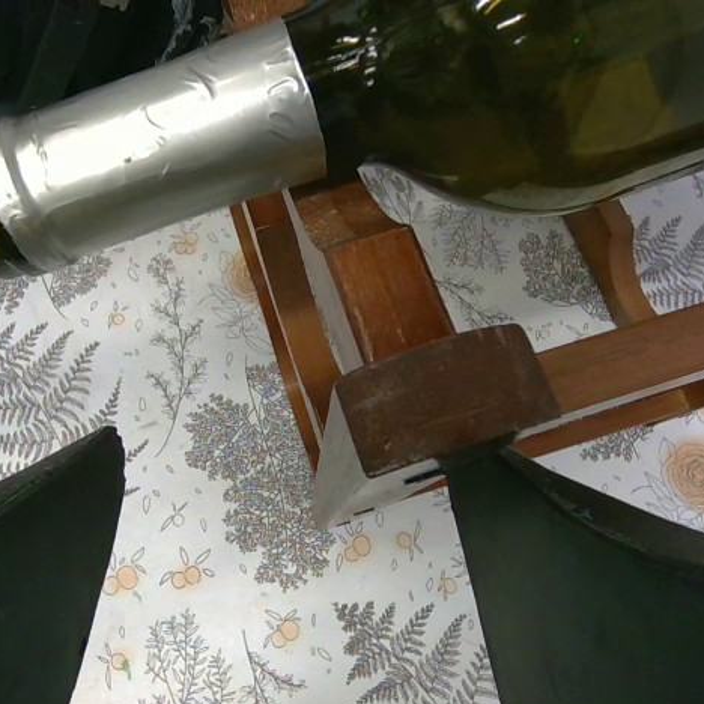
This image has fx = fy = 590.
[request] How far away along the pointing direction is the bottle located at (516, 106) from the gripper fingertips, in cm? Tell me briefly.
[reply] To be level with the bottle located at (516, 106), the gripper must still advance 1.2cm.
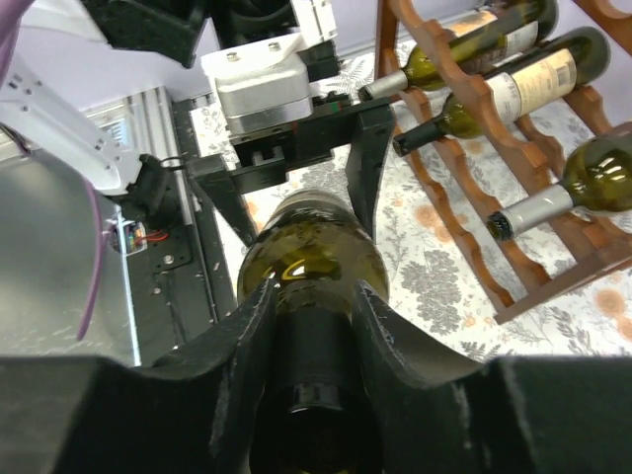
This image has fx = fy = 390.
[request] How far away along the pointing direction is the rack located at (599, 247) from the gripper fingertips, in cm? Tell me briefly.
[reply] To be level with the rack located at (599, 247), the gripper must still advance 12.2cm.
